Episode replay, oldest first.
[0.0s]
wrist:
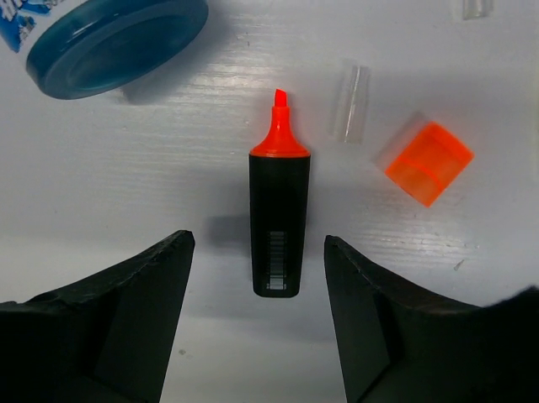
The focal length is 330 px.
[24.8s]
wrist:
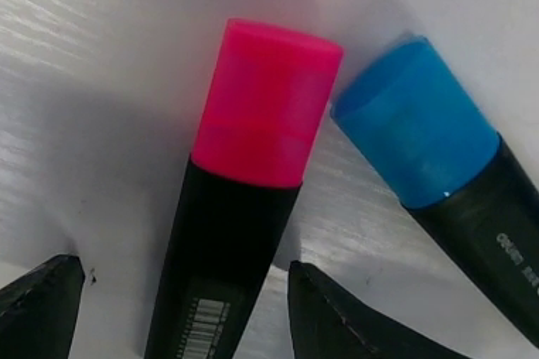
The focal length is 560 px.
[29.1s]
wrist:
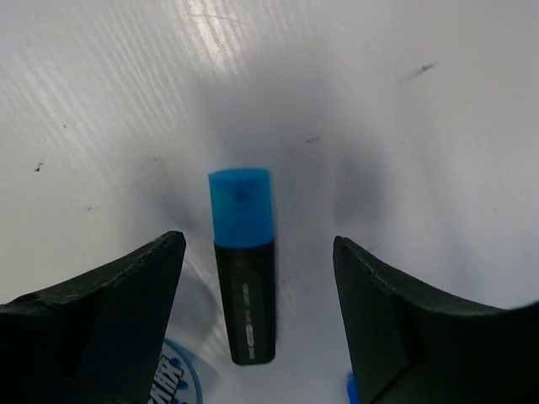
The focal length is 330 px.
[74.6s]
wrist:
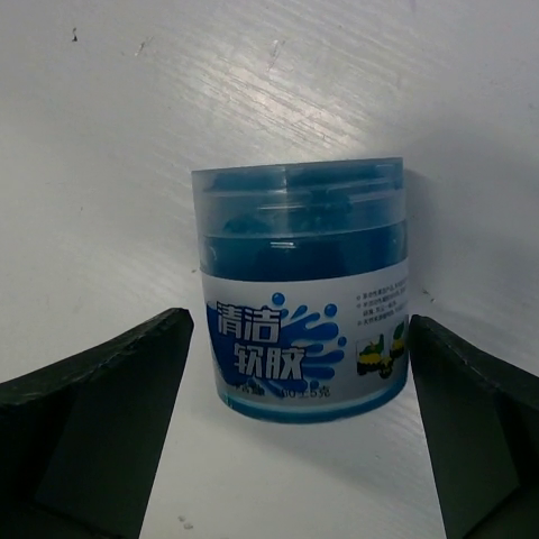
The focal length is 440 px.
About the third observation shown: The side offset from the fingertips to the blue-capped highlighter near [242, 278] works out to 0.6 centimeters left.
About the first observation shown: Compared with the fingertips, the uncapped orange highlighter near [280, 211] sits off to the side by 1.1 centimeters right.
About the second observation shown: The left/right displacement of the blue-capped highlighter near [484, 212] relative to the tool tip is 7.4 centimeters right.
